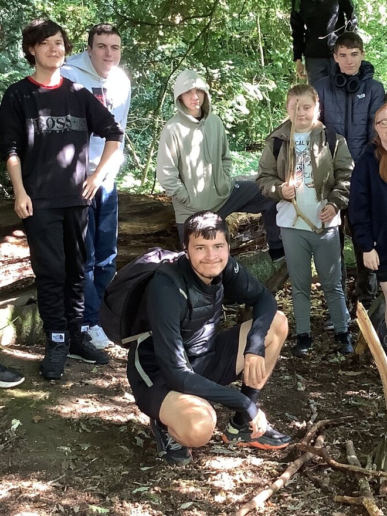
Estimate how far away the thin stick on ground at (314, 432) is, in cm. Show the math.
Opposite edges: (301, 443), (327, 419)
Actual size ≈ 20.1 cm
Apparent size = sqrt((327 - 301)^2 + (443 - 419)^2) = 35 px
Focal length ≈ 670 px
Distance from the camera = focal length * actual size / apparent size = 670 * 20.1 / 35 = 384.8 cm
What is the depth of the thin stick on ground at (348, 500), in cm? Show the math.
Opposite edges: (333, 498), (362, 501)
Actual size ≈ 13.7 cm
Apparent size = sqrt((362 - 333)^2 + (501 - 498)^2) = 29 px
Distance from the camera = focal length * actual size / apparent size = 670 * 13.7 / 29 = 316.5 cm
